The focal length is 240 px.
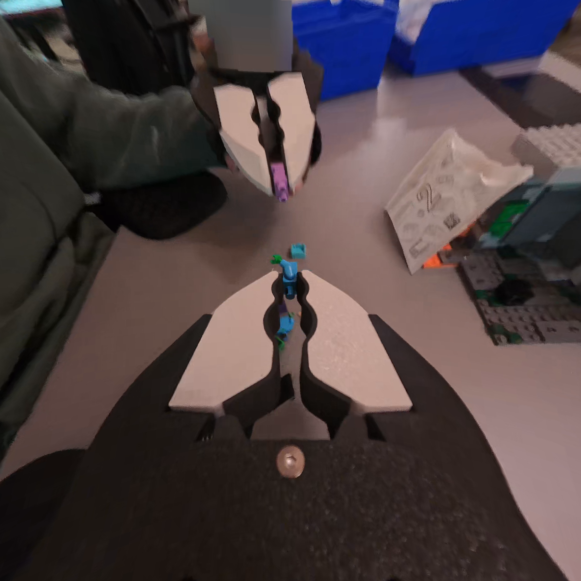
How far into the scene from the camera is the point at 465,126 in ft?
1.214

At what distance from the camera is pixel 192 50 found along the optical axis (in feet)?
3.285

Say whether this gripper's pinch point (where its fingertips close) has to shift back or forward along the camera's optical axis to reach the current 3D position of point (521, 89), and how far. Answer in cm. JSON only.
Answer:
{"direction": "forward", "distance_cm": 27.3}

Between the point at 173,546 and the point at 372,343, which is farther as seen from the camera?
the point at 372,343

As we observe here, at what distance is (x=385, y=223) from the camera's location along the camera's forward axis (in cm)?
27.4

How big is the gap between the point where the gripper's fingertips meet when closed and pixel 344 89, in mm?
489

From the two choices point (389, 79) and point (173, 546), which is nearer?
point (173, 546)

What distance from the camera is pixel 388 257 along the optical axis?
0.248 metres

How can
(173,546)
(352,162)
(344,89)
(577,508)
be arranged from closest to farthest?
(173,546)
(577,508)
(352,162)
(344,89)

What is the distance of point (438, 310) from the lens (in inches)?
8.32

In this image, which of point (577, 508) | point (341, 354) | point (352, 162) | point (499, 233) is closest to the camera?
point (341, 354)

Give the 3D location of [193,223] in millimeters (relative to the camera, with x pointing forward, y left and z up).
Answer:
(294, 117, 81)

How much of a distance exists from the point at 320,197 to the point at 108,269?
10.26 inches

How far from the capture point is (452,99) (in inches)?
16.58

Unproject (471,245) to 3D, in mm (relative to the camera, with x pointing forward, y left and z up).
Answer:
(236, -175, 43)

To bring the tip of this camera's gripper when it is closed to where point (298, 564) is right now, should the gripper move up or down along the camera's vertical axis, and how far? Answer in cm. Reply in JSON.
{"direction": "down", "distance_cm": 5.1}

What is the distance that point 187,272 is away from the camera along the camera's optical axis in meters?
0.259

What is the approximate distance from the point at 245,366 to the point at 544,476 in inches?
8.02

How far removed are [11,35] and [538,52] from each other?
2.729 ft

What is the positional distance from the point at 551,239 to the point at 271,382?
29.9 centimetres

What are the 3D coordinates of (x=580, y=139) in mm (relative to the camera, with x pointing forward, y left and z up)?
(166, -198, 103)

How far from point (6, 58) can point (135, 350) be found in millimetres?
315

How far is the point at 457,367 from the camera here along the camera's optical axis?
18.5cm

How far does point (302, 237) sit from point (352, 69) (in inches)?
14.75

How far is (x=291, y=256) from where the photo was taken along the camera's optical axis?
9.97 inches

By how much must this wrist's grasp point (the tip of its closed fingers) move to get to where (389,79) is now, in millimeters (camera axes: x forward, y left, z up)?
(346, -200, 415)

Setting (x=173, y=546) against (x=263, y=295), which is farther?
(x=263, y=295)
